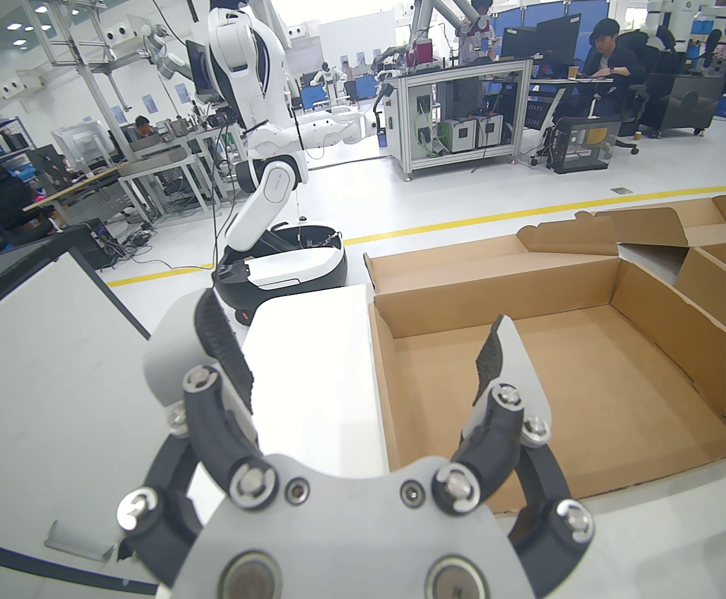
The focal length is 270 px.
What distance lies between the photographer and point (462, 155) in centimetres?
271.9

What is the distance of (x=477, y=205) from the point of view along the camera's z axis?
2.162 metres

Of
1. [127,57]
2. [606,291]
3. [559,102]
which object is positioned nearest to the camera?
[606,291]

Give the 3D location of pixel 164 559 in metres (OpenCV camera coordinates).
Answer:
(-0.041, 0.055, 0.053)

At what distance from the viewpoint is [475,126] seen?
8.534 ft

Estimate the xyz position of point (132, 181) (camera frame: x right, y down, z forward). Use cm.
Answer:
(-254.8, -139.3, 296.9)

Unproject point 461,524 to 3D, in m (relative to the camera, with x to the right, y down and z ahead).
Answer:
(0.022, 0.045, 0.053)

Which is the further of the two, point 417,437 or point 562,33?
point 562,33

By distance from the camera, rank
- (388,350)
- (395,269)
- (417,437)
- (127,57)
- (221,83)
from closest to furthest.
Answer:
(417,437) < (388,350) < (395,269) < (221,83) < (127,57)

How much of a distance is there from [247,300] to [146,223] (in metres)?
2.825

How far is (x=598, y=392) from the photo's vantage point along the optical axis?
257 millimetres

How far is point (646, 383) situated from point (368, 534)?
357mm

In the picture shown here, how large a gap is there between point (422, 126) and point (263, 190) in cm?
219.8

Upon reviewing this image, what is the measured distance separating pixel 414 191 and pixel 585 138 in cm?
159.1

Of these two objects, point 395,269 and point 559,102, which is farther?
point 559,102

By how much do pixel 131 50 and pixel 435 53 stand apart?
3.872 metres

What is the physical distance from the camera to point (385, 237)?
2.017 meters

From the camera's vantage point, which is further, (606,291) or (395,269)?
(395,269)

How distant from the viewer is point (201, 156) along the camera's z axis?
9.966 ft

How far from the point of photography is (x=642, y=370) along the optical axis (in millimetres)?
264

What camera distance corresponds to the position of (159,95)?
3993 mm

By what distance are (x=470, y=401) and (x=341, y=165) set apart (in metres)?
3.794

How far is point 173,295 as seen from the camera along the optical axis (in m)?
1.924
